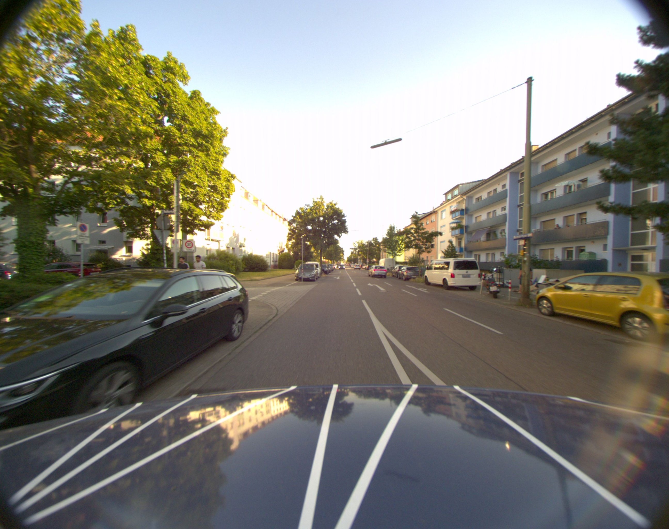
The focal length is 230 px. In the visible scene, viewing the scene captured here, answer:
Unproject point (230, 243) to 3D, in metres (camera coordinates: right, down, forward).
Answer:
(-12.96, -2.86, 28.92)

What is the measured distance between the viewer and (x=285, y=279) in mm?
22927

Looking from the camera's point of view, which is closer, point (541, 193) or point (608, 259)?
point (608, 259)

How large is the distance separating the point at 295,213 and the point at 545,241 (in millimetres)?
24767

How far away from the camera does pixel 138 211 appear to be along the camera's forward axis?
14971 millimetres

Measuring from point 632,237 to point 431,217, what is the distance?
34.7m

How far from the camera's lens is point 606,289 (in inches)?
230

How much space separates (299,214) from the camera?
90.3 ft

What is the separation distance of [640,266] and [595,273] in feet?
7.50

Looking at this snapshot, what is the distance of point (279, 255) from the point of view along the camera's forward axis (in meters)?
54.2

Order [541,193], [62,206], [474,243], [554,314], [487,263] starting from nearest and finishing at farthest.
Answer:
[554,314]
[62,206]
[541,193]
[487,263]
[474,243]

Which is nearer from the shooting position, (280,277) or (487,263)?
(280,277)

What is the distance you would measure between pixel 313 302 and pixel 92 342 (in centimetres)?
801

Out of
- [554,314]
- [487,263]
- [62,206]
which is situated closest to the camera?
[554,314]

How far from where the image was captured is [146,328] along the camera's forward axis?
8.88 feet

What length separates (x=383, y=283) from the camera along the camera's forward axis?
20.3m

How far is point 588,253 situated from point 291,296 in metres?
23.1

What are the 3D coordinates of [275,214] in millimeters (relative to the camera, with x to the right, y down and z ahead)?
(-13627, -11861, 52732)

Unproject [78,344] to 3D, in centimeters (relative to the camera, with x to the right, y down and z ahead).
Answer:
(-242, 73, 222)

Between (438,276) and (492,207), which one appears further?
(492,207)

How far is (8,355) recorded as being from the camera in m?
1.97

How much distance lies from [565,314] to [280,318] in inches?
331

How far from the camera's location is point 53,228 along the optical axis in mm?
9880
